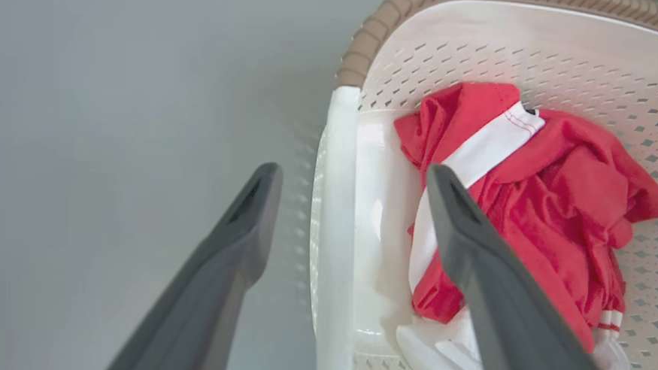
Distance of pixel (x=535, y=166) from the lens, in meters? 0.204
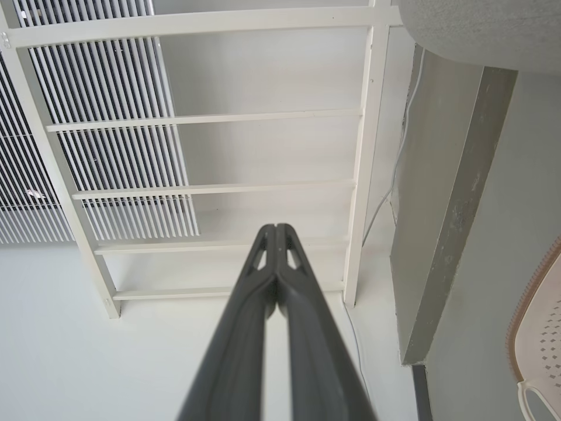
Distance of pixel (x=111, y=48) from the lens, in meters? 0.666
